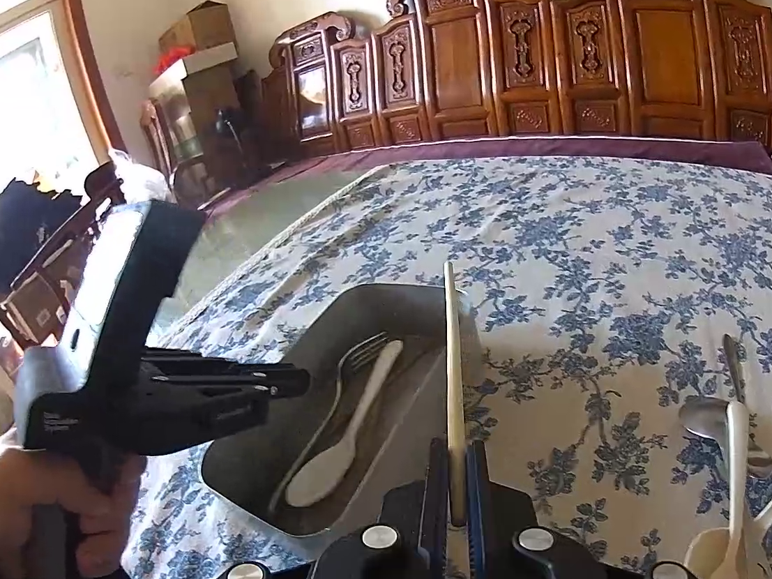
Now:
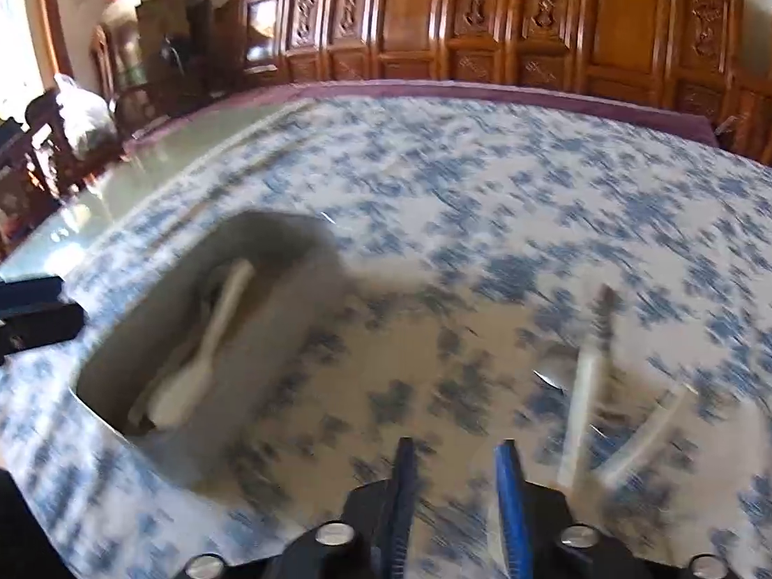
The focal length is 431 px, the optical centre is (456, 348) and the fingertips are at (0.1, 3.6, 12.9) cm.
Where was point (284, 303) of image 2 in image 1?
[431, 377]
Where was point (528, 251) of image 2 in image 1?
[648, 307]
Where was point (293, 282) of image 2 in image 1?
[439, 355]
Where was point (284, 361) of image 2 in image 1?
[435, 437]
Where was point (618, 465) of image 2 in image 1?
[771, 506]
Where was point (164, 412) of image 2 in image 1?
[307, 494]
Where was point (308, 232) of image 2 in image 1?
[436, 303]
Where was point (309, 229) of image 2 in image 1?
[436, 300]
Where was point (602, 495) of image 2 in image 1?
[763, 536]
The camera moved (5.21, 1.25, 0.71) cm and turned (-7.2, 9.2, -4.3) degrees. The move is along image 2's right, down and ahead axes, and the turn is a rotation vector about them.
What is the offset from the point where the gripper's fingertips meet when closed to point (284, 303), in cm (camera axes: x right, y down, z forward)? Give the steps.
Same point in image 1: (431, 377)
Lens distortion: too large to triangulate
Depth by eye: about 25.1 cm
Right of the camera: about -10.6 cm
Down from the camera: about -2.8 cm
Offset = (right, down, depth) - fingertips = (-10.6, -2.8, 25.1) - (0.1, 3.6, 12.9) = (-10.7, -6.4, 12.2) cm
Between the fingers? no
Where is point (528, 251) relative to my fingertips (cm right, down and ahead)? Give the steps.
Same point in image 1: (648, 307)
Lens distortion: too large to triangulate
Depth by eye: about 35.2 cm
Right of the camera: about 6.1 cm
Down from the camera: about -8.1 cm
Offset = (right, down, depth) - fingertips = (6.1, -8.1, 35.2) - (0.1, 3.6, 12.9) = (6.0, -11.7, 22.3) cm
Between the fingers? no
